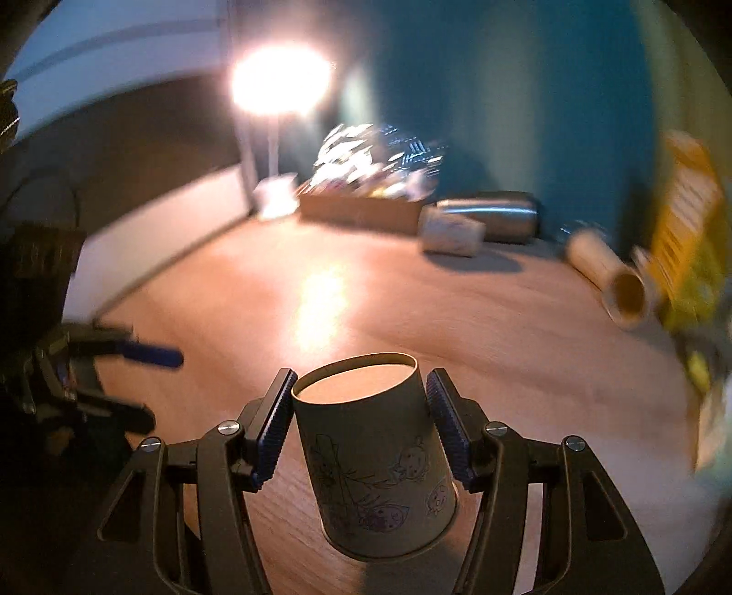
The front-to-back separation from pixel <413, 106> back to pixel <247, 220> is 18 centimetres.
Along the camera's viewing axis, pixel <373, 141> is 47 centimetres out.
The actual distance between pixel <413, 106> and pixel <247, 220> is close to 44 centimetres.
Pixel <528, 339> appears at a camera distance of 25 centimetres.
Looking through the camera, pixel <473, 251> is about 38 centimetres away.
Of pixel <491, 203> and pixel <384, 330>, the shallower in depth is pixel <384, 330>.
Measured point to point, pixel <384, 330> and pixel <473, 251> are 19 centimetres apart.
